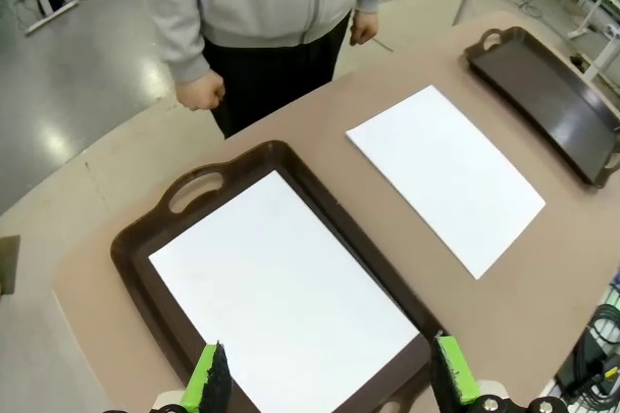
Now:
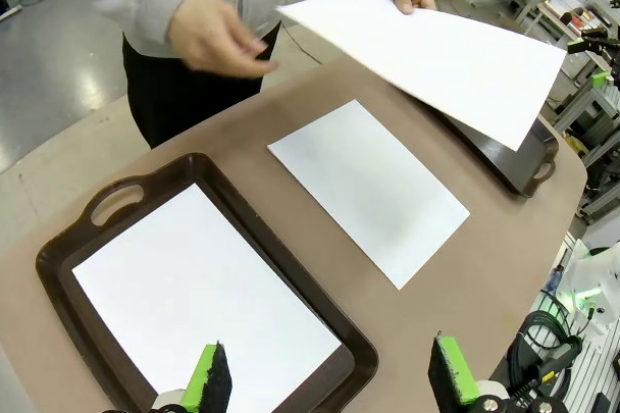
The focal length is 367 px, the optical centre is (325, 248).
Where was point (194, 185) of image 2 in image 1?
[274, 172]
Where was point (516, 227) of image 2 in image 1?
[589, 219]
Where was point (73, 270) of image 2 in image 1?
[150, 257]
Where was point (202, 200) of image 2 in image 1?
[282, 187]
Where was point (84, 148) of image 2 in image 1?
[151, 135]
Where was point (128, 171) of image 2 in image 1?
[207, 159]
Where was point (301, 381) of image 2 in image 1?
[378, 369]
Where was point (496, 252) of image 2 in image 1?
[570, 243]
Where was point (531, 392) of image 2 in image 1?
[594, 387]
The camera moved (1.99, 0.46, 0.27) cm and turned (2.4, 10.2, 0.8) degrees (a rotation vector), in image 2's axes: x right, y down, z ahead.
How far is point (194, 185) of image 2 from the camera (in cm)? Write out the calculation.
Same point in image 1: (274, 172)
Lens distortion: too large to triangulate
Depth by eye ≈ 49.1 cm
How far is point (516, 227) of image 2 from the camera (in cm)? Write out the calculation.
Same point in image 1: (589, 219)
Lens distortion: too large to triangulate
Depth by eye ≈ 64.0 cm
